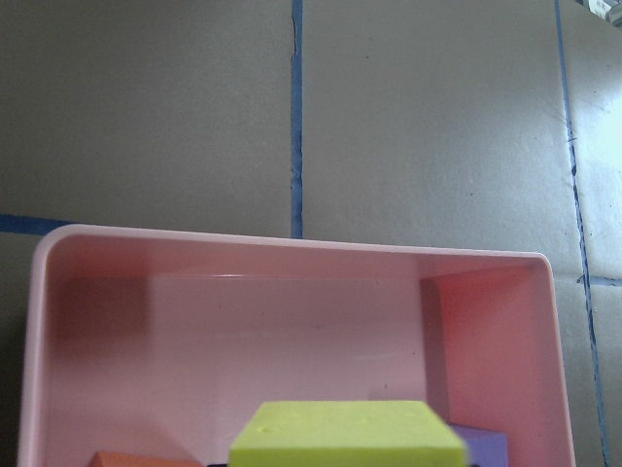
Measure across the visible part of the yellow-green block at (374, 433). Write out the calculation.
Actual span: about 5.0 cm
Opposite edges: (240, 433), (455, 433)
Apparent span = 455 - 240 = 215 px
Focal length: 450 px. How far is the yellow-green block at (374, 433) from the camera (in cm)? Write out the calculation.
Distance = focal length * actual span / apparent span = 450 * 5.0 / 215 = 10.5 cm
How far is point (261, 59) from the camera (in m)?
0.359
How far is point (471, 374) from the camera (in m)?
0.374
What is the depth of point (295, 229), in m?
0.349
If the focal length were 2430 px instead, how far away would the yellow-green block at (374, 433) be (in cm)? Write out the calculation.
Distance = focal length * actual span / apparent span = 2430 * 5.0 / 215 = 56.5 cm
